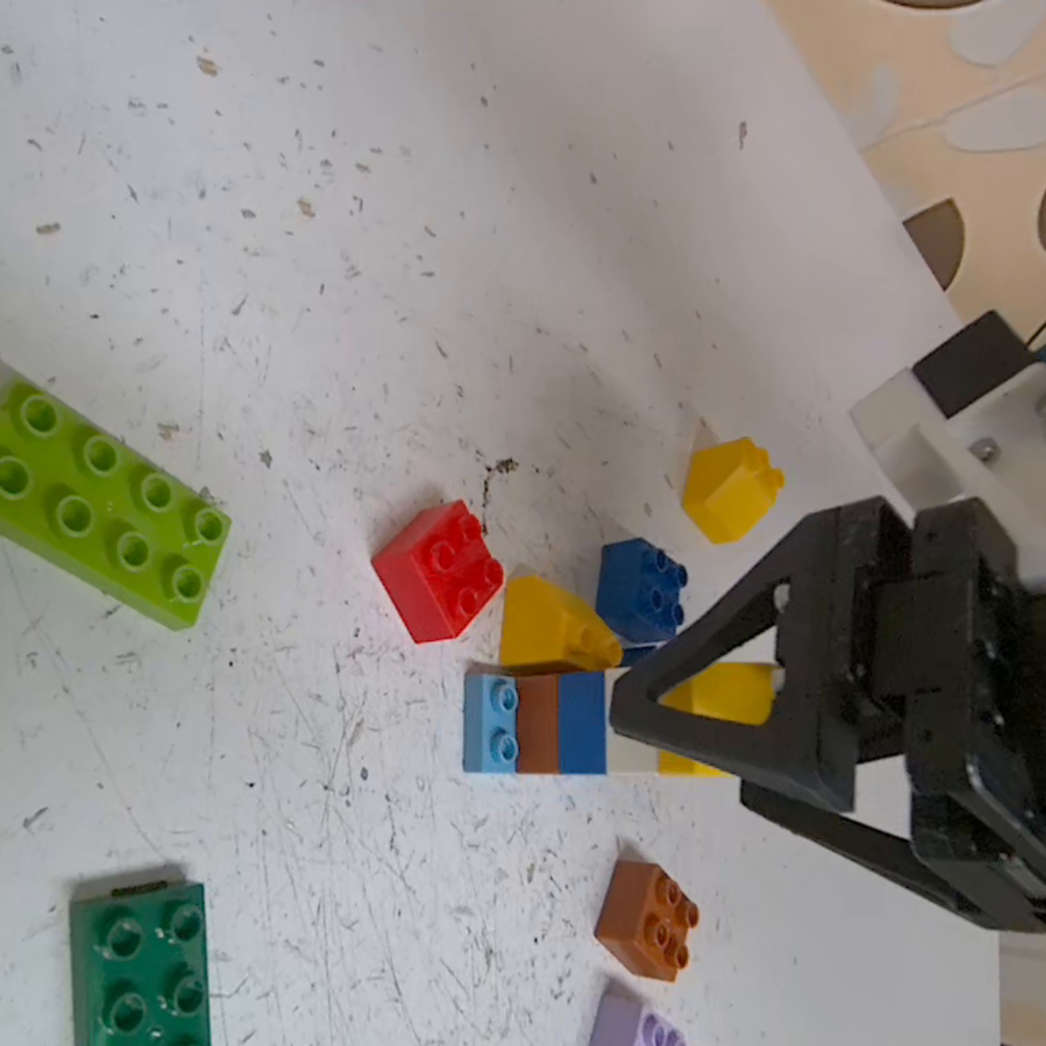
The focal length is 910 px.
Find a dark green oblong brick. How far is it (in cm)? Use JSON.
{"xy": [145, 1039], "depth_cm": 21.6}
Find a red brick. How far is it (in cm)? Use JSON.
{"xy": [437, 569], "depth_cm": 28.4}
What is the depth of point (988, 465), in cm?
25.3
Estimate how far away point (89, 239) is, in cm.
23.8
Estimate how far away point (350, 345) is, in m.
0.295
